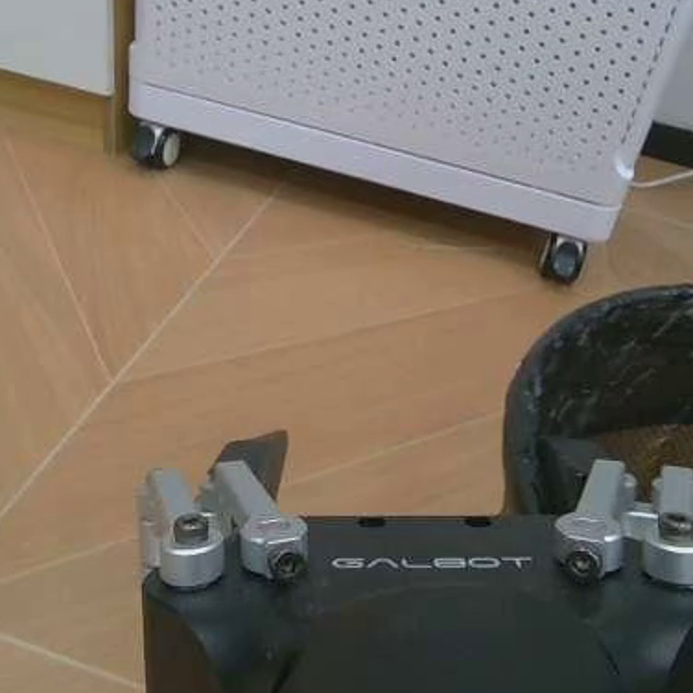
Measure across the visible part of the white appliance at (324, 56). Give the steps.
Physical span ≈ 53.9 cm
Endpoints: (131, 56), (675, 56)
Span in pixels = 675 − 131 = 544 px
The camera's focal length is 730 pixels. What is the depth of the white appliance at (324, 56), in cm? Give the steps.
Distance from the camera = focal length × physical span ÷ span in pixels = 730 × 53.9 ÷ 544 = 72.3 cm
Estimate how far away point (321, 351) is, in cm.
61.5
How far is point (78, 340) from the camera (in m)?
0.568
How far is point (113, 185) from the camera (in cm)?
77.2
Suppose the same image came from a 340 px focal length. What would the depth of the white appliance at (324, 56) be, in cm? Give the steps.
Distance from the camera = focal length × physical span ÷ span in pixels = 340 × 53.9 ÷ 544 = 33.7 cm
